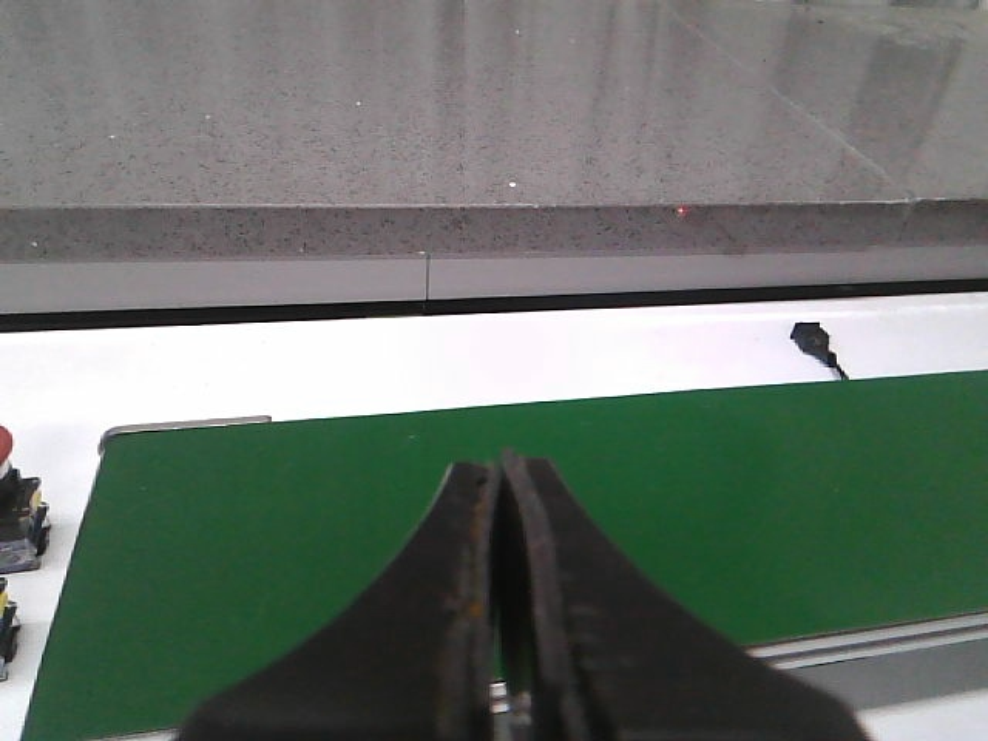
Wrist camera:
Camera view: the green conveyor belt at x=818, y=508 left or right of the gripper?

Right.

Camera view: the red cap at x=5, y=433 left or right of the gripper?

Left.

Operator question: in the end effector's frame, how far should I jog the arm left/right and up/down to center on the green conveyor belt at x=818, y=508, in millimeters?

Right: 160 mm, down: 135 mm.

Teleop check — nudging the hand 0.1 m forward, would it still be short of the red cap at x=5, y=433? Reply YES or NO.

YES.

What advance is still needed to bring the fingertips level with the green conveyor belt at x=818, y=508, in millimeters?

~219 mm.

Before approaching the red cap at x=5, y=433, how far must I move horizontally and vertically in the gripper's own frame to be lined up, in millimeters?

Left: 228 mm, down: 97 mm.

